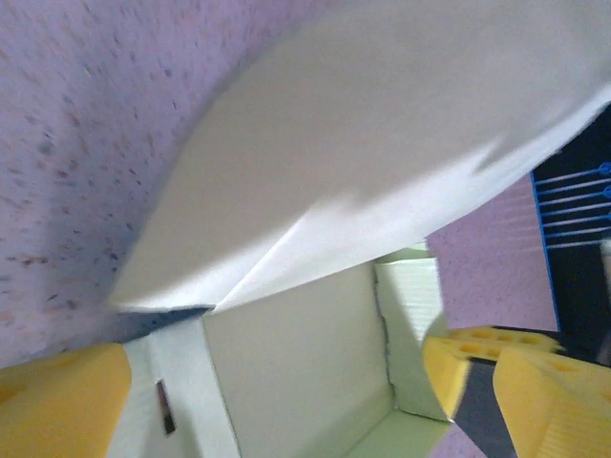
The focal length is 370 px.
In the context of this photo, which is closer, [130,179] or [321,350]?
[130,179]

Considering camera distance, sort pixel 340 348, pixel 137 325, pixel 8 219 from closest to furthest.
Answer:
pixel 8 219
pixel 137 325
pixel 340 348

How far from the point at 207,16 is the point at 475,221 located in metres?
0.326

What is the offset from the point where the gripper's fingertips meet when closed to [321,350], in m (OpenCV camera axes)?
(0.007, 0.032, 0.109)

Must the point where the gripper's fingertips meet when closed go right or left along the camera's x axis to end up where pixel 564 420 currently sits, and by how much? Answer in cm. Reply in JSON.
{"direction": "right", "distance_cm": 4.7}

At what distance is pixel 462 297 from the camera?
0.341m

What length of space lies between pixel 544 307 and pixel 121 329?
57.4 centimetres

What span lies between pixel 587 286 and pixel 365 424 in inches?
21.49

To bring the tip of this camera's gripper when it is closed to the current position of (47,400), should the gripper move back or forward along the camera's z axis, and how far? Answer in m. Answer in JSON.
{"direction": "back", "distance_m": 0.026}

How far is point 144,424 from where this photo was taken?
13.4 cm

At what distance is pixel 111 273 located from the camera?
0.443 feet

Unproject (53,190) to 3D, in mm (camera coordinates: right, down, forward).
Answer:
(-86, -13, 126)

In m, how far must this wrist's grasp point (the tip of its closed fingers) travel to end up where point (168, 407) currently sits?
0.080

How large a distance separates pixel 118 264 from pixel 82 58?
0.080 meters

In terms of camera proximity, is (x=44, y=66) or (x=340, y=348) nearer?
(x=44, y=66)

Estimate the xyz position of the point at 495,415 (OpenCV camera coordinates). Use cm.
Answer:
(8.9, 8.8, 17.3)

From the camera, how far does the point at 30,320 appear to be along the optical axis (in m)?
0.116

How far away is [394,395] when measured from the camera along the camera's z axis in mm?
239

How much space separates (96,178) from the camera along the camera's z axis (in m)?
0.137

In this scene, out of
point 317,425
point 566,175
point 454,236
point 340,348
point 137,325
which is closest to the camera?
point 137,325

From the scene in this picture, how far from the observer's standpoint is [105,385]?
0.085 m

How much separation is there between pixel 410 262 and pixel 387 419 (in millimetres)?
100

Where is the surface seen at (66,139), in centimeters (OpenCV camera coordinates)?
(-8.5, -3.2, 13.2)

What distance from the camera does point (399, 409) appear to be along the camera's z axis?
0.236 metres

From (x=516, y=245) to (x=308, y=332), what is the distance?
0.392 metres

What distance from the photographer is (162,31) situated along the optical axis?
0.166m

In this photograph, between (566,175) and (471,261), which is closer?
(471,261)
